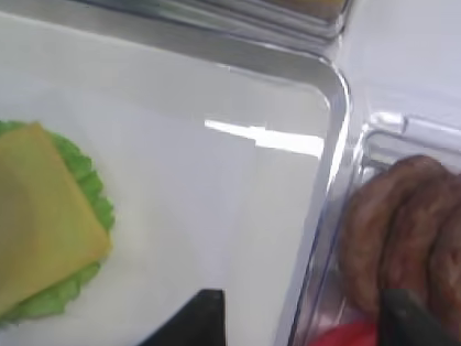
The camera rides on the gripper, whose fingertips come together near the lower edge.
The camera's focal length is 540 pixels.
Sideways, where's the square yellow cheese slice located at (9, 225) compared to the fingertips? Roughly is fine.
left by 15 centimetres
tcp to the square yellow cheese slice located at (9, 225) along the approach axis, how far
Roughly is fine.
around 15 centimetres
